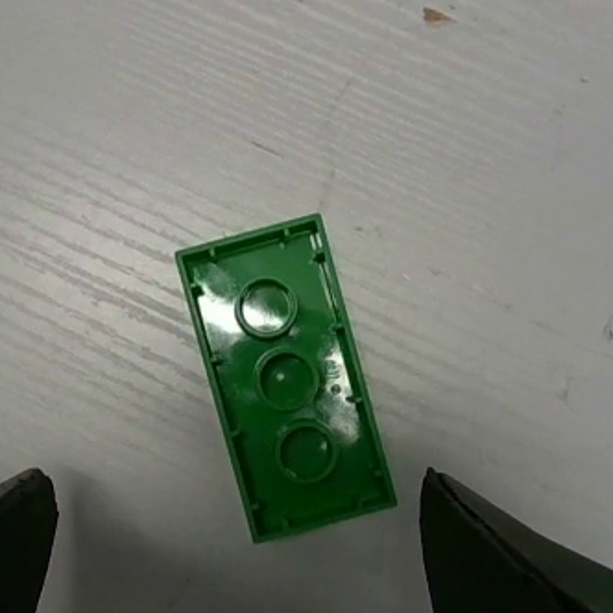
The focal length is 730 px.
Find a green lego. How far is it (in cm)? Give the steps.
Location: (263, 287)
Endpoints: (248, 234), (324, 523)
Size in pixels = sqrt((324 - 248)^2 + (523 - 234)^2) = 299 px
Real size: about 6.5 cm
Distance = focal length * real size / size in pixels = 730 * 6.5 / 299 = 15.9 cm
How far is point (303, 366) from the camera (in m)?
0.158
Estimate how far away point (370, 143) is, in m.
0.162
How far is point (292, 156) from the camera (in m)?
0.162
